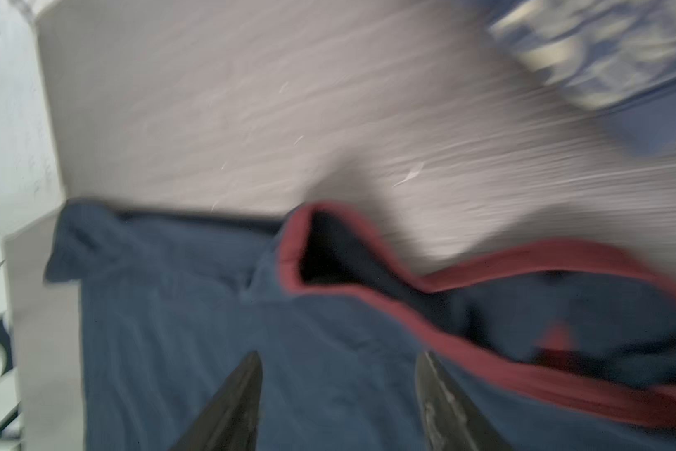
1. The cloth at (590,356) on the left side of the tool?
No.
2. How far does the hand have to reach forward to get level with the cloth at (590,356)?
41 millimeters.
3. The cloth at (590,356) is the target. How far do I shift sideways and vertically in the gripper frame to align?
Right: 140 millimeters and down: 56 millimeters.
